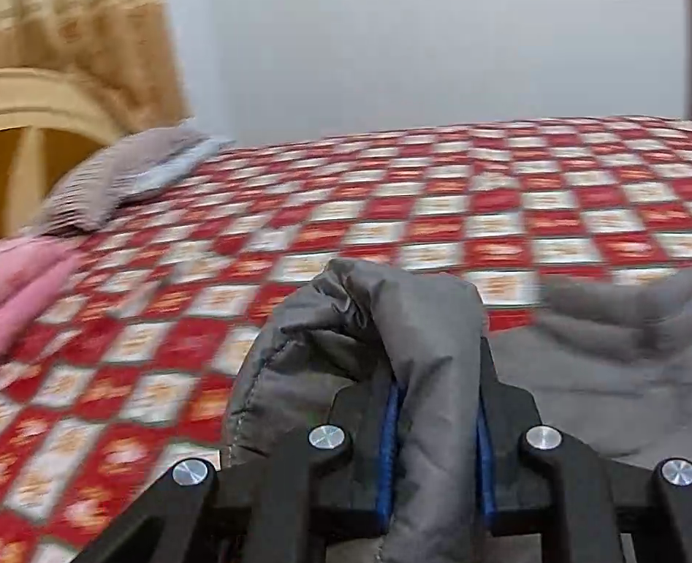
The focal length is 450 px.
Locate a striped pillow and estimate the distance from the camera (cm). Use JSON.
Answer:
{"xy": [127, 173], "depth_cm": 121.8}

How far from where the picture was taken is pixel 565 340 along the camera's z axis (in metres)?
0.387

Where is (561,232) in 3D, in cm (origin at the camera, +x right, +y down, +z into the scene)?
(32.1, -7.0, 61.5)

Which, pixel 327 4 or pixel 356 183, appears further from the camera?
pixel 327 4

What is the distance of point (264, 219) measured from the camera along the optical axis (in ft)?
2.888

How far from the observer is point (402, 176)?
3.104 ft

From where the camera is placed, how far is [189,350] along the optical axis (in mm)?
558

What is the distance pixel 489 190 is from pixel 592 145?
0.377m

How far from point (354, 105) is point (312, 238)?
64.46 inches

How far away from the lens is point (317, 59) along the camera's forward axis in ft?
6.900

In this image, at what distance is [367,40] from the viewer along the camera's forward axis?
1982 millimetres

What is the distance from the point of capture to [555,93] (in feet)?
6.115

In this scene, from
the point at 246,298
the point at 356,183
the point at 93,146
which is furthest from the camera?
the point at 93,146

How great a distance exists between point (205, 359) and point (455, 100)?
1.916 meters

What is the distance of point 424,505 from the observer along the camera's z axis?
7.2cm

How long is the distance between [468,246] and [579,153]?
508mm

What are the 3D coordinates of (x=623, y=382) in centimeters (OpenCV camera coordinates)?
(23.6, 9.5, 33.2)

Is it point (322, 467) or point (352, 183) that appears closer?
point (322, 467)
